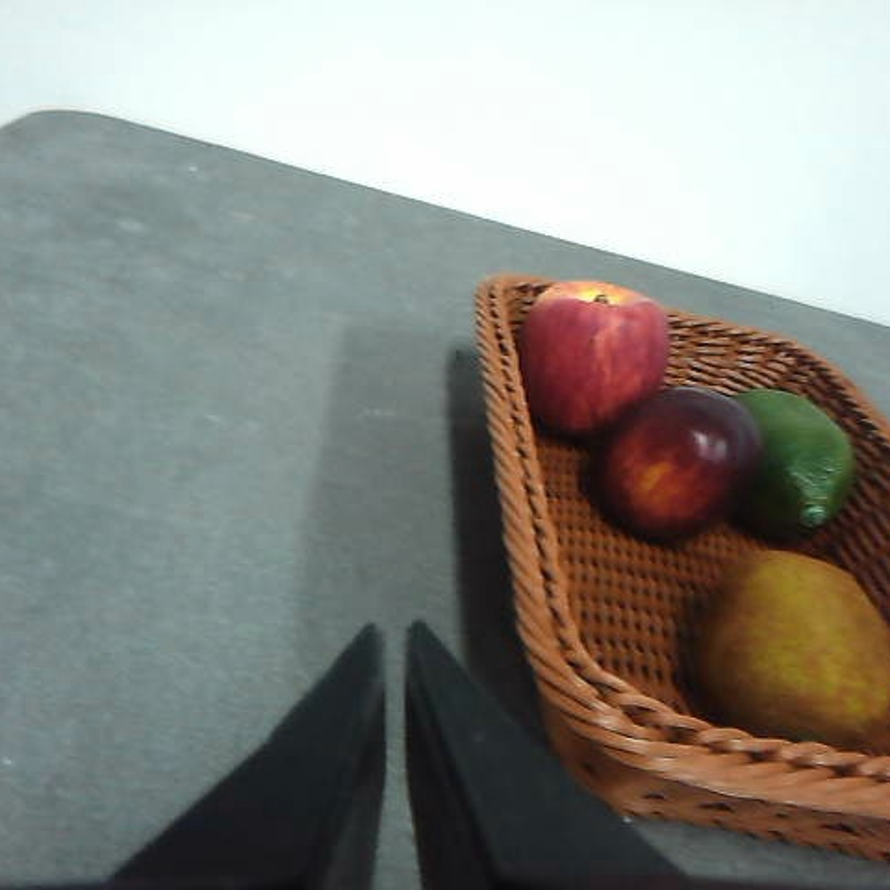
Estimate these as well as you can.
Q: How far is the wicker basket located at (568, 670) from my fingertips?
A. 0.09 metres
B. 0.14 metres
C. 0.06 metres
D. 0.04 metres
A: A. 0.09 metres
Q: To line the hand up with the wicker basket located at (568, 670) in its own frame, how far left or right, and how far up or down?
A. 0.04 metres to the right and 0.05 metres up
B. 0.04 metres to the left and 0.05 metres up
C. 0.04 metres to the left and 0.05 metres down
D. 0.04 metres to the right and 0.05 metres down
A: D. 0.04 metres to the right and 0.05 metres down
